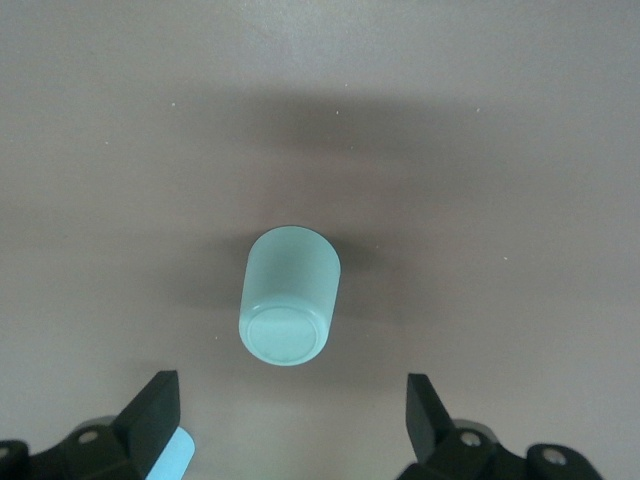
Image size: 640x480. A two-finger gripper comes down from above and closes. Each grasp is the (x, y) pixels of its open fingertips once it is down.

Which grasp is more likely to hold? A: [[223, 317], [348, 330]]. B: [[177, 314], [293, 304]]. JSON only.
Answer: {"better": "A", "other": "finger_hits_object"}

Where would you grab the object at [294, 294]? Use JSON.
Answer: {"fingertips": [[228, 290], [345, 311]]}

